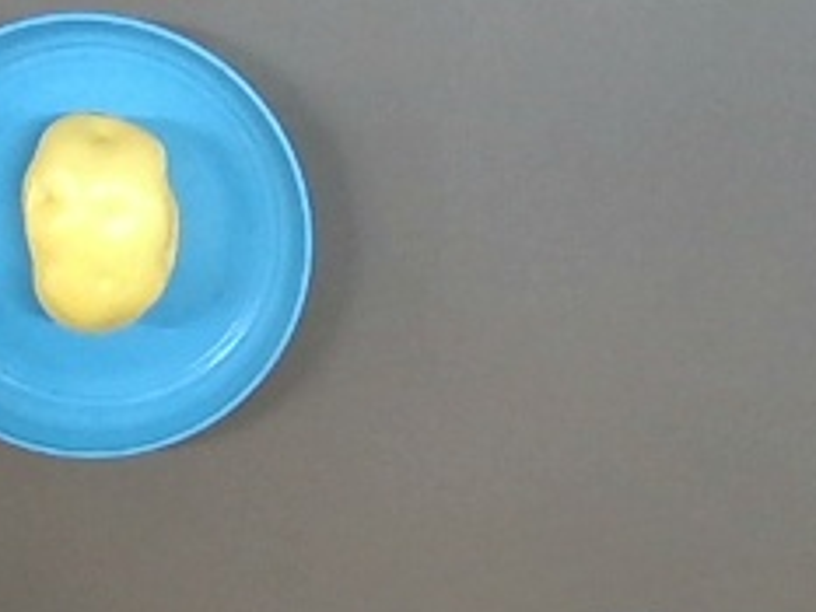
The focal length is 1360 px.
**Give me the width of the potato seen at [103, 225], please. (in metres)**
Approx. 0.06 metres

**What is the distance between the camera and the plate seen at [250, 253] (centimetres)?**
Approx. 60 centimetres

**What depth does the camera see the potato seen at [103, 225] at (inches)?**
Approx. 22 inches

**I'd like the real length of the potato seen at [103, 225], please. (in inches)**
Approx. 4 inches

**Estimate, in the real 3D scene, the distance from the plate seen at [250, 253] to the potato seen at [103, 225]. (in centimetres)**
Approx. 8 centimetres

